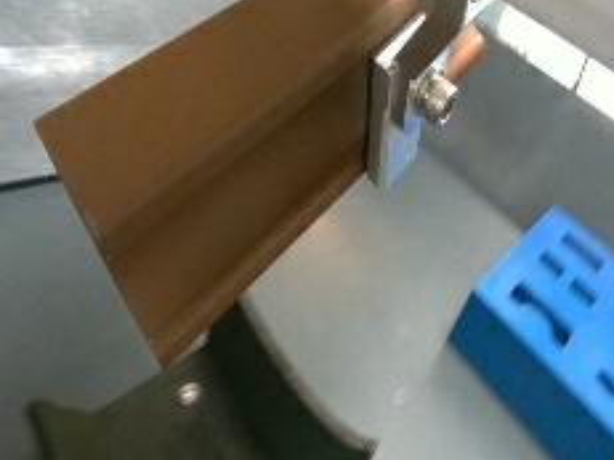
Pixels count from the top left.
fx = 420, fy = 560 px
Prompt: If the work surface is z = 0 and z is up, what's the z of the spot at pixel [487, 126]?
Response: 2.6 inches.

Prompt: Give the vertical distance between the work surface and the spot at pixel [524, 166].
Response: 2.2 inches.

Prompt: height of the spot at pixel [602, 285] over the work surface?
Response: 2.0 inches.

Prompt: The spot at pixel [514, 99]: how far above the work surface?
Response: 4.1 inches.

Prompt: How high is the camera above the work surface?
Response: 9.2 inches.

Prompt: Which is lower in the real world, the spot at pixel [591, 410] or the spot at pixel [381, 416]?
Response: The spot at pixel [381, 416].

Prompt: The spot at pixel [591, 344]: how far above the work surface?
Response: 2.0 inches.

